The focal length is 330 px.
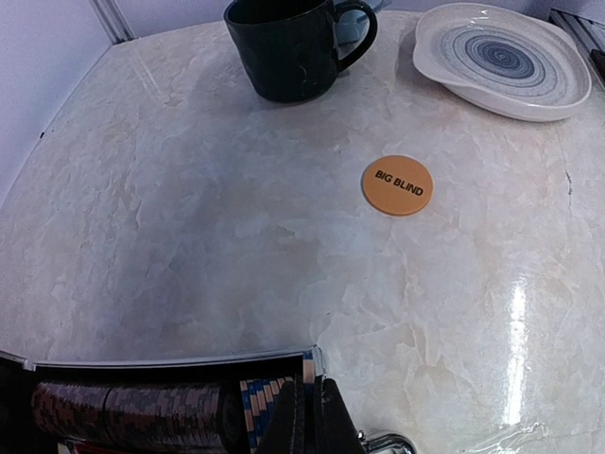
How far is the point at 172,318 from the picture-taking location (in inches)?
8.05

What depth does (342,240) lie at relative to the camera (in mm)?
211

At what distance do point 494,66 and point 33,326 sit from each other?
485 mm

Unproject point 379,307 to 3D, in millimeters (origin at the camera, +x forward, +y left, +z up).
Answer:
(187, -44, -47)

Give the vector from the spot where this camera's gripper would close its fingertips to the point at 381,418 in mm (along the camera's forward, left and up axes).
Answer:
(62, -41, -52)

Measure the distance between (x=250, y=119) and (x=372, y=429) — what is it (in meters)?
0.253

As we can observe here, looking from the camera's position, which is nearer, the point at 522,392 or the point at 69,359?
the point at 522,392

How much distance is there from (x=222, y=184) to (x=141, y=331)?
12.4 cm

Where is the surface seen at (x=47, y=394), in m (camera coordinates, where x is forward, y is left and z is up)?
(0.146, 0.159, -0.104)

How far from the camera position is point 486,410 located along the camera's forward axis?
0.146m

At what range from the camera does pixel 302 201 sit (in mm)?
230

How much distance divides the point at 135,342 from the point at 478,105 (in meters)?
0.319

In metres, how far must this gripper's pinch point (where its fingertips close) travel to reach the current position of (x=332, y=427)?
0.030

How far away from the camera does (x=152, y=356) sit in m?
0.194

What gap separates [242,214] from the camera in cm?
23.4

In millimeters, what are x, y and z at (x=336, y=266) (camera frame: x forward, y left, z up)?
(204, -20, -24)

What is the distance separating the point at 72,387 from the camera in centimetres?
15.2

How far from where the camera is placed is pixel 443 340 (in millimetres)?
170

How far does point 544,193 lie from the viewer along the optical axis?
0.199 meters

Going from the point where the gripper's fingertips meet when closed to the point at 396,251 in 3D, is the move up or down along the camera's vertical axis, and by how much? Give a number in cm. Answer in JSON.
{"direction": "up", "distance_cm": 3.6}

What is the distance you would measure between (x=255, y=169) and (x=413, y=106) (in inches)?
5.53

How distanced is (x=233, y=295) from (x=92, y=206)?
17.7cm

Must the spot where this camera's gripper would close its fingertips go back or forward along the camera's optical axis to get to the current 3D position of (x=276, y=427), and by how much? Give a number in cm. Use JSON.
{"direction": "back", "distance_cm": 2.8}

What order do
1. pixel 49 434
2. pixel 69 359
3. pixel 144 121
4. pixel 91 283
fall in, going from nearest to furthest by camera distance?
pixel 49 434 < pixel 69 359 < pixel 91 283 < pixel 144 121

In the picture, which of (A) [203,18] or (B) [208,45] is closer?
(B) [208,45]

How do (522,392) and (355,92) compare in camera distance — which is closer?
(522,392)

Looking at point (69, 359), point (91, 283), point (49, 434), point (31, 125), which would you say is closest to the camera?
point (49, 434)
